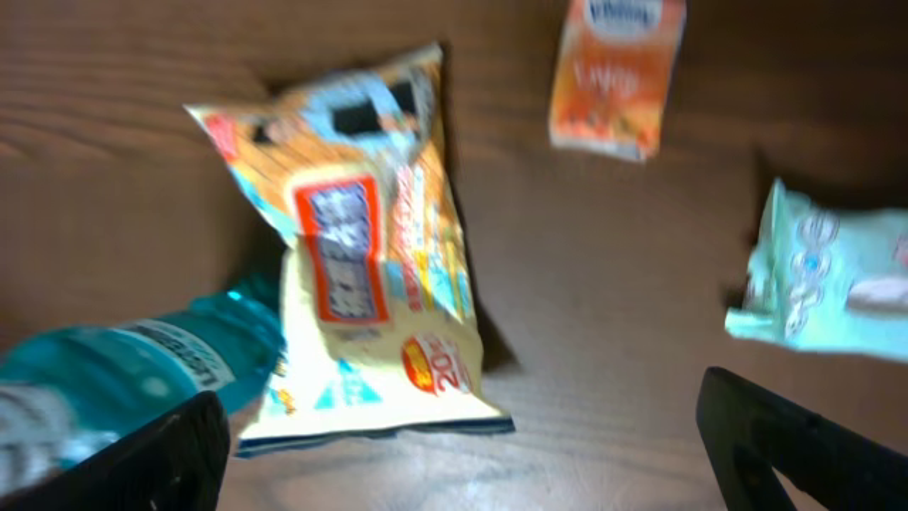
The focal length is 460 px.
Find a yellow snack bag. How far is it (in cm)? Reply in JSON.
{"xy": [332, 151], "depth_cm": 21.4}
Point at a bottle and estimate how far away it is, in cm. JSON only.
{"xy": [92, 378], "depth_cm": 16.3}
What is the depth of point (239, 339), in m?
0.238
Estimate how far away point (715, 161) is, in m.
0.238
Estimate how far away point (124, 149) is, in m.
0.296
